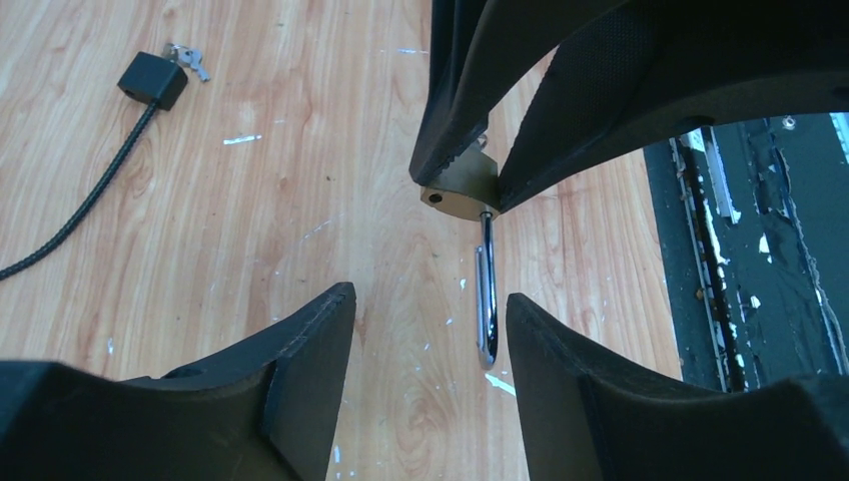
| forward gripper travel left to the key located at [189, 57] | 0.233 m |
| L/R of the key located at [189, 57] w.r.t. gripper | left |
